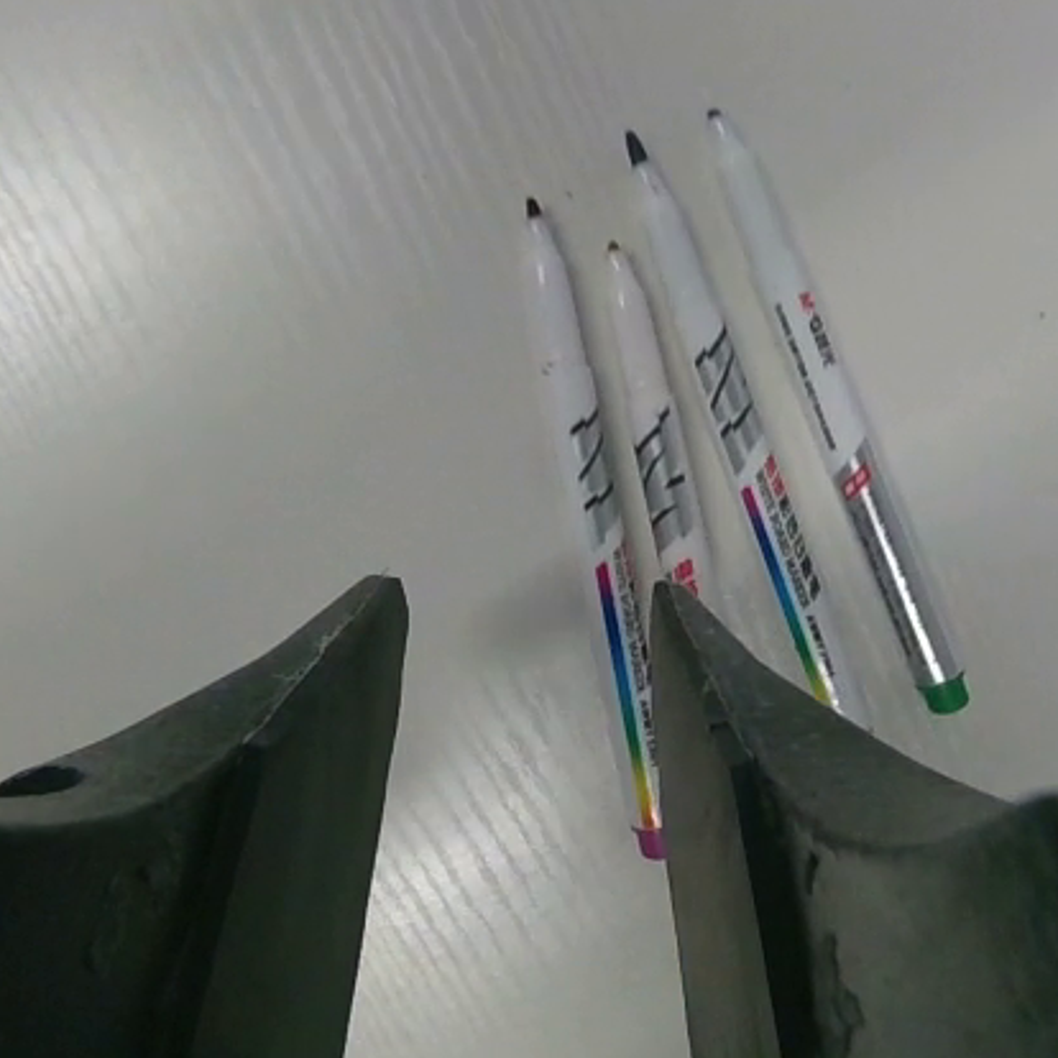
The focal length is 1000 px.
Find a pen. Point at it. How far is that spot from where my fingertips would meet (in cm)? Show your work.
Where the fingertips would meet: pixel (575, 608), depth: about 14.9 cm
Pen: pixel (834, 412), depth: about 20.1 cm
Forward = object depth - fingertip depth = 20.1 - 14.9 = 5.2 cm
Right of the fingertips: about 5.2 cm
Down from the fingertips: about -3.3 cm
Distance = sqrt(forward^2 + right^2 + down^2) = sqrt(5.2^2 + 5.2^2 + (-3.3)^2) = 8.1 cm
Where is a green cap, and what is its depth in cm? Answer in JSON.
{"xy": [946, 698], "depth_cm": 20.7}
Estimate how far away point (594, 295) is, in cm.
19.5
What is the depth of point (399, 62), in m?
0.186
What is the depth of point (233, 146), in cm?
18.4
